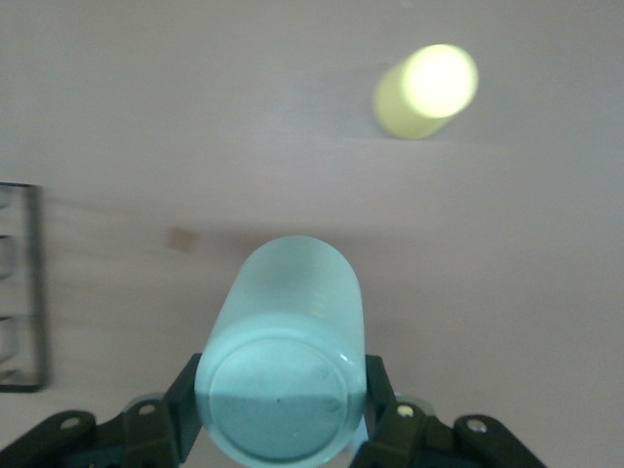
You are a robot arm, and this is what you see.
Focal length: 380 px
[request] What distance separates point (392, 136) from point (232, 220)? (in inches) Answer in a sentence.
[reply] It's about 7.3 inches.
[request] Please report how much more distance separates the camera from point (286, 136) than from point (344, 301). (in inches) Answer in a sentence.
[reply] It's 9.2 inches farther away.
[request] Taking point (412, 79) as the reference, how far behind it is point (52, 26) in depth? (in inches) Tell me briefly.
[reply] By about 2.5 inches.
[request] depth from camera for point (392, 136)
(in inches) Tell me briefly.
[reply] Roughly 15.1 inches.
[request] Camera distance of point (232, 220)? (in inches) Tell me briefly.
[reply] Depth: 15.5 inches.
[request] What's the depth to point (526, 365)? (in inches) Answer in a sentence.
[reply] The depth is 16.7 inches.
